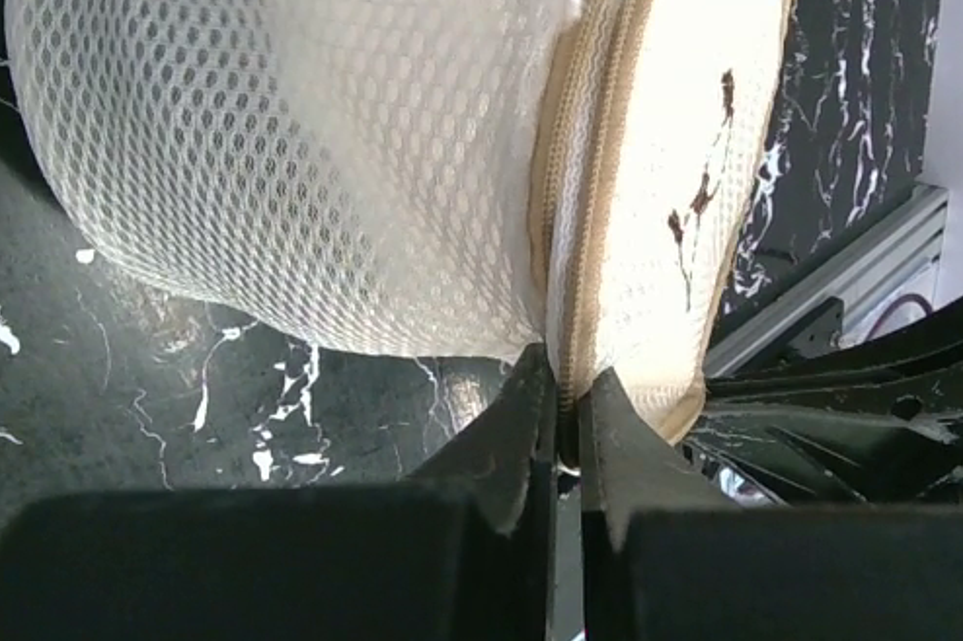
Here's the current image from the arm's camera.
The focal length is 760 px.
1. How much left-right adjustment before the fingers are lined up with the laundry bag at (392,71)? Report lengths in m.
Left by 0.034 m
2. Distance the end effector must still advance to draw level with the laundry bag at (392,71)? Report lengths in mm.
36 mm
